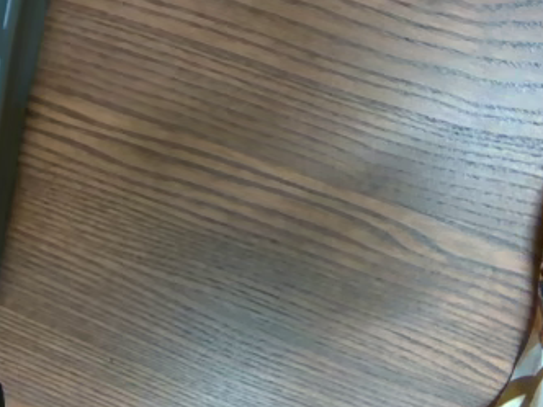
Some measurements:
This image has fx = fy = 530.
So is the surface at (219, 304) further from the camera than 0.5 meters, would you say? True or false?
False
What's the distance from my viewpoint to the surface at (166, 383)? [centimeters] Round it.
Roughly 26 centimeters
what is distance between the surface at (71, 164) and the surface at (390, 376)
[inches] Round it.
Roughly 7 inches
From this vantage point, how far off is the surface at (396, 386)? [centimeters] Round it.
Roughly 25 centimeters
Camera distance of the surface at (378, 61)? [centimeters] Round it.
Roughly 22 centimeters
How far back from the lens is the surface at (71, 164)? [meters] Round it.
Roughly 0.25 meters
